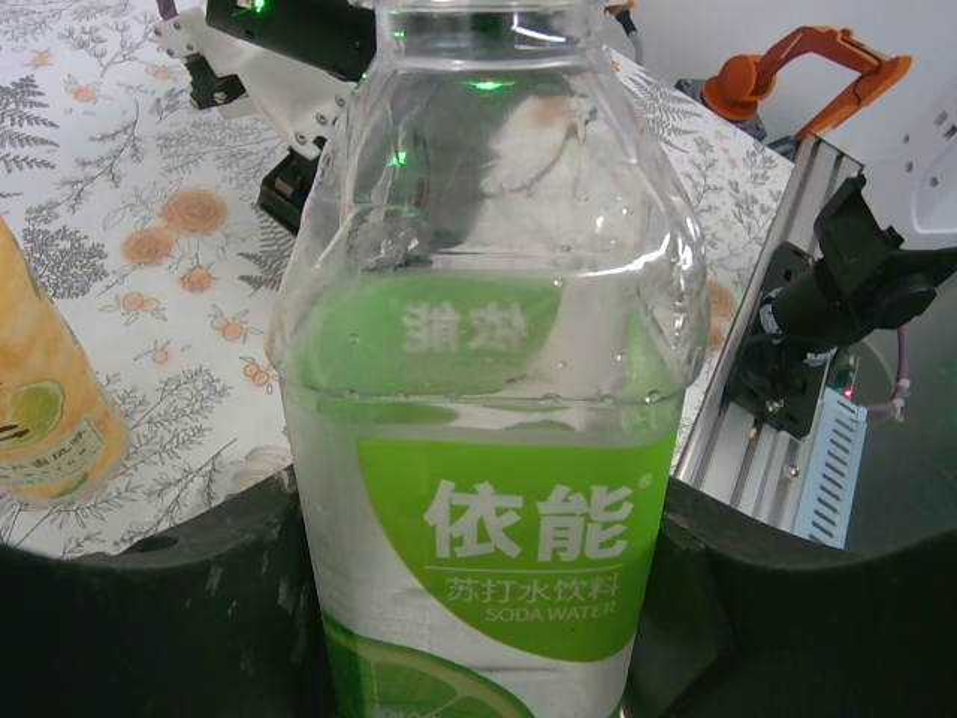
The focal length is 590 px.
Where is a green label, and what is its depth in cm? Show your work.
Location: (530, 539)
Edge pixels: (398, 552), (653, 547)
Apparent span = √((653 - 398)² + (552 - 547)²) = 255 px
Physical span ≈ 3.7 cm
Distance = focal length × physical span / apparent span = 590 × 3.7 / 255 = 8.6 cm
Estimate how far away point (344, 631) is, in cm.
9.2
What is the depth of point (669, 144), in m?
0.586
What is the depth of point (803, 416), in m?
0.448
